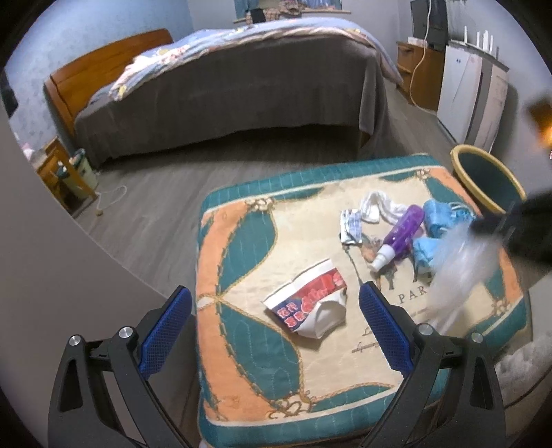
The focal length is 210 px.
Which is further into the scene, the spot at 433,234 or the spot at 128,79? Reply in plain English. That would be the spot at 128,79.
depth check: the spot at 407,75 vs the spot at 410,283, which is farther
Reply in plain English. Looks like the spot at 407,75.
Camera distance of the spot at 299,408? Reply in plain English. I'd estimate 0.165 metres.
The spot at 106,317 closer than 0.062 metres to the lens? no
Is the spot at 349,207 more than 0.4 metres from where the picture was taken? no
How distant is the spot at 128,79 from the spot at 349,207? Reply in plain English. Estimated: 1.229 metres.
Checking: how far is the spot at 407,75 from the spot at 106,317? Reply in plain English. Close to 1.891 metres.
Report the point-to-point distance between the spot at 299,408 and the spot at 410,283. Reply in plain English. That's roughly 0.207 metres.
